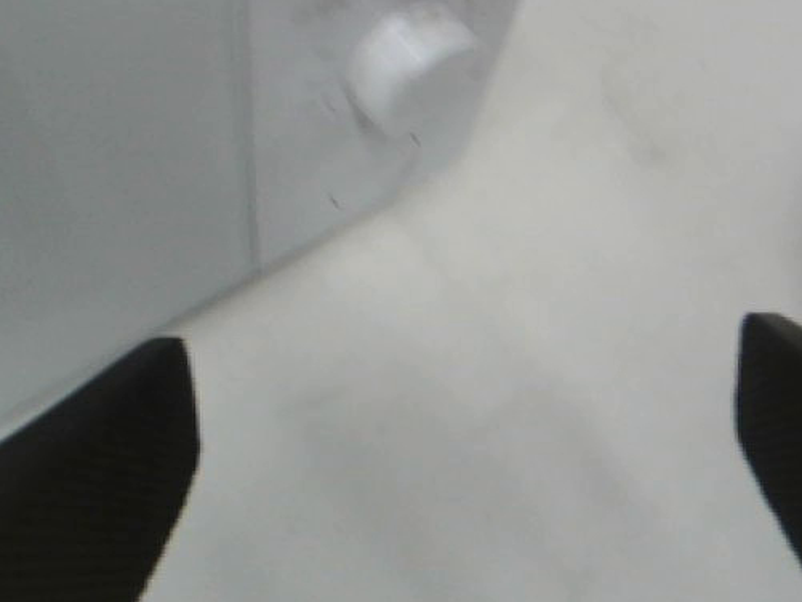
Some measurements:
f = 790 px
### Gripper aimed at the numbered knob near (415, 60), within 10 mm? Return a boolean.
False

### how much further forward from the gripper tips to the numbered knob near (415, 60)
104 mm

